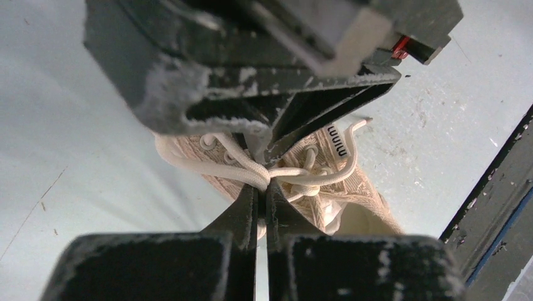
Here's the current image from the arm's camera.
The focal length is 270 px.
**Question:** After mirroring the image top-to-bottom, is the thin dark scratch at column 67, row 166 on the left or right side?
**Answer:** left

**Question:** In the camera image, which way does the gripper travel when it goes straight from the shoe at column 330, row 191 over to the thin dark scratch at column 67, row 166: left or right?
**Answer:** left

